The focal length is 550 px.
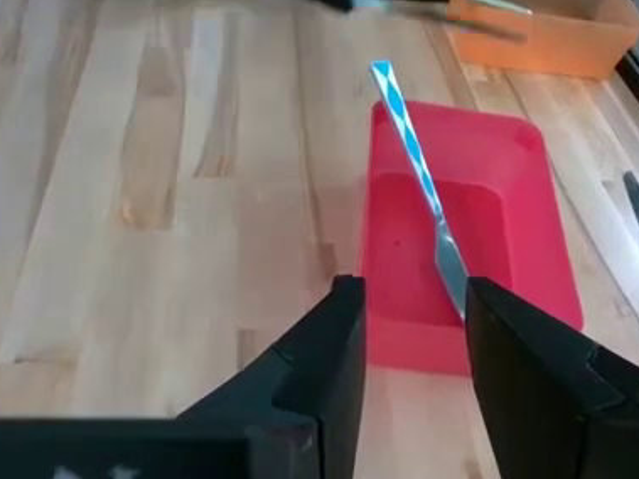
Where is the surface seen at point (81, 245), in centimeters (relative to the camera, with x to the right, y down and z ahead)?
(-15.3, 0.3, 37.4)

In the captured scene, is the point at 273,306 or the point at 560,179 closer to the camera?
the point at 273,306

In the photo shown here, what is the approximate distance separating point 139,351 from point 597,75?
0.504 m

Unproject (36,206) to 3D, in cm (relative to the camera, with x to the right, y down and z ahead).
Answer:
(-19.1, -2.3, 39.1)

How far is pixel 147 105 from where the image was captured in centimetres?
46.3

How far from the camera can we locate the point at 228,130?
45.3cm

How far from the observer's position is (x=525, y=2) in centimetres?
59.6

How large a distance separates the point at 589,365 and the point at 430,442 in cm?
26.1

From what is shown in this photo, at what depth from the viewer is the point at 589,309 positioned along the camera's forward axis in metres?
0.370

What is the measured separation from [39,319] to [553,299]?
30.3 centimetres

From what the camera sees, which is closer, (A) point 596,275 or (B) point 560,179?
(A) point 596,275

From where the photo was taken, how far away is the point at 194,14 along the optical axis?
55.3 cm

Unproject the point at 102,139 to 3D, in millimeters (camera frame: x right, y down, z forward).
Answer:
(-166, -78, 436)

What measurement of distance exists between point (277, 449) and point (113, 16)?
58.4 cm

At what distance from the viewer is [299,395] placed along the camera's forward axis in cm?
6.3

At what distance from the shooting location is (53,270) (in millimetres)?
361

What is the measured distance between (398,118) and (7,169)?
280 millimetres

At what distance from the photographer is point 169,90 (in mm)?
478

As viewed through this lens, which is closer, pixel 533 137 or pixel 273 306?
pixel 273 306

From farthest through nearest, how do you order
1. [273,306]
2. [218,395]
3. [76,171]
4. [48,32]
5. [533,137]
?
1. [48,32]
2. [76,171]
3. [533,137]
4. [273,306]
5. [218,395]

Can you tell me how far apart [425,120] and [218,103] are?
182 millimetres

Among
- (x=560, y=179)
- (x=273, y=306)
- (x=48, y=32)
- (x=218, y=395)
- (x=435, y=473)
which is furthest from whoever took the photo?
(x=48, y=32)

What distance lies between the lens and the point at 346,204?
413mm
